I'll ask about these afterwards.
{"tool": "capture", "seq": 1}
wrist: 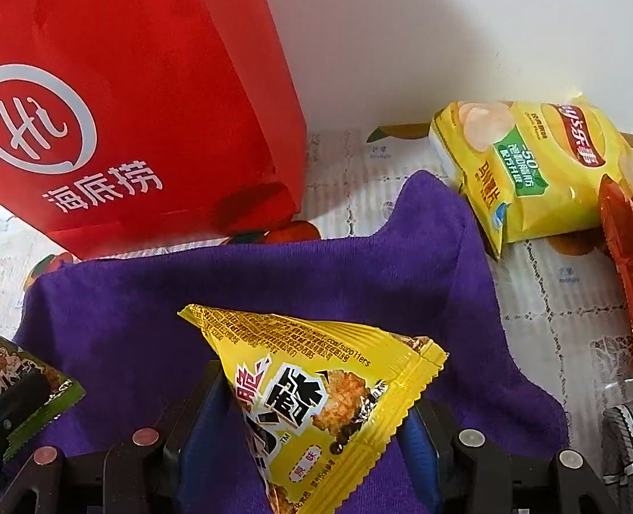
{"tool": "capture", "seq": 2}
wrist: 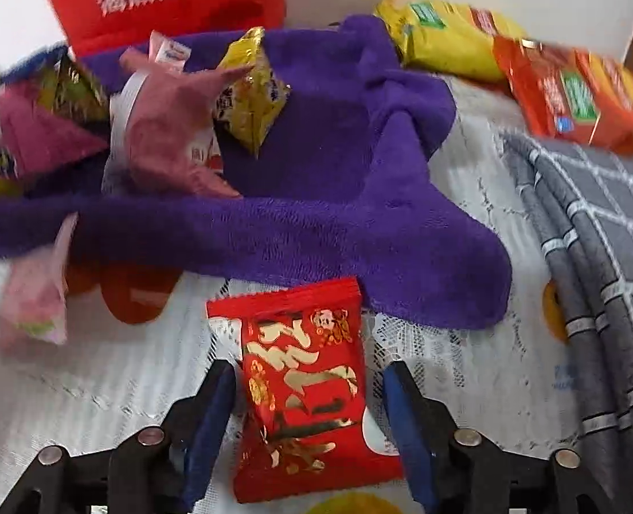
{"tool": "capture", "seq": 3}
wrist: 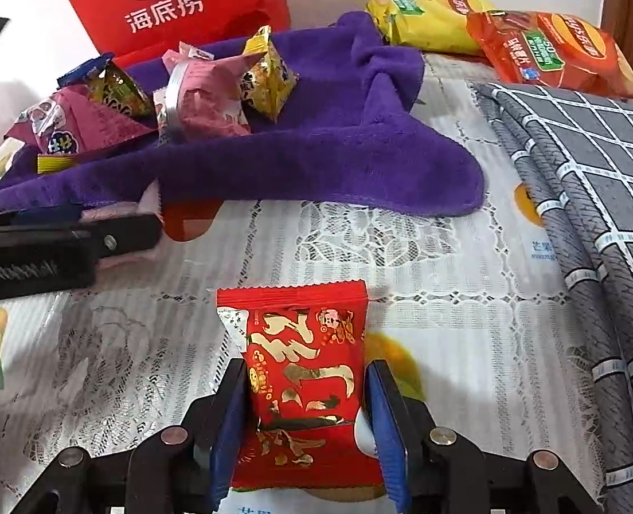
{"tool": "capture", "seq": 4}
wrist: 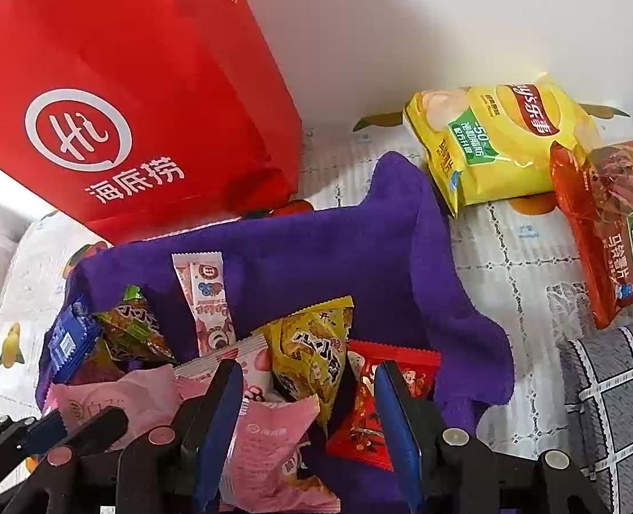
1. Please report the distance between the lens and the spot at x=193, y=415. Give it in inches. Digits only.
3.3
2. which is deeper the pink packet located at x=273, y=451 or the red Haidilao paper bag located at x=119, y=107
red Haidilao paper bag
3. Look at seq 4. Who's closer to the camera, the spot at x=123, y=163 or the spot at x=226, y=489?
spot at x=226, y=489
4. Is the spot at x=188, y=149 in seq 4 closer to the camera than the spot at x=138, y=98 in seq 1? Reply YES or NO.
NO
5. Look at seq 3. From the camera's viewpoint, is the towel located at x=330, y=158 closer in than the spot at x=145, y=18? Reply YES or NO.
YES
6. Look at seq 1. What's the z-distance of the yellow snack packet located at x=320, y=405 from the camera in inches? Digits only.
3.3
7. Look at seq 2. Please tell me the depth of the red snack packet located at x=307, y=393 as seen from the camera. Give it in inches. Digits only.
4.0
